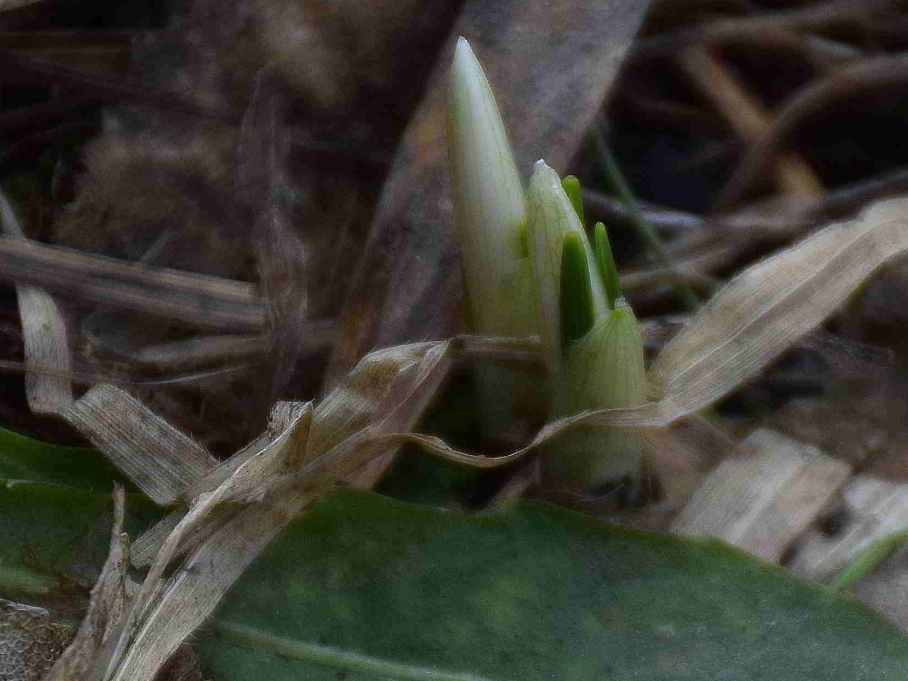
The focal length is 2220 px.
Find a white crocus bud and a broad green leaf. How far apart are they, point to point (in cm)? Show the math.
White crocus bud: at (490, 243), depth ≈ 15.1 cm
Broad green leaf: at (542, 671), depth ≈ 14.3 cm
Difference across the image ≈ 2.9 cm
Depth difference = 15.1 - 14.3 = 0.8 cm
Straight-line distance = sqrt(difference across the image^2 + depth difference^2) = sqrt(2.9^2 + 0.8^2) = 3.0 cm
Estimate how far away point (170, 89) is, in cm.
16.3
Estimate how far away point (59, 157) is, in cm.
16.1
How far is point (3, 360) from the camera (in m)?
0.150
